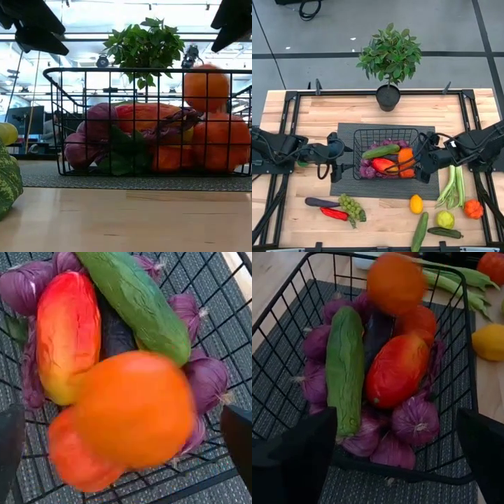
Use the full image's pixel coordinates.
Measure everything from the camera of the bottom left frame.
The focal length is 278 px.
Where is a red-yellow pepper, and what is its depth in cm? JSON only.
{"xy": [65, 331], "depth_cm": 23.1}
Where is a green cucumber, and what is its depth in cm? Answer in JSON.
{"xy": [128, 284], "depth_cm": 22.3}
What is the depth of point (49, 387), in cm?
23.8
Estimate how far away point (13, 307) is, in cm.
26.6
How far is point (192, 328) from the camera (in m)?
0.253
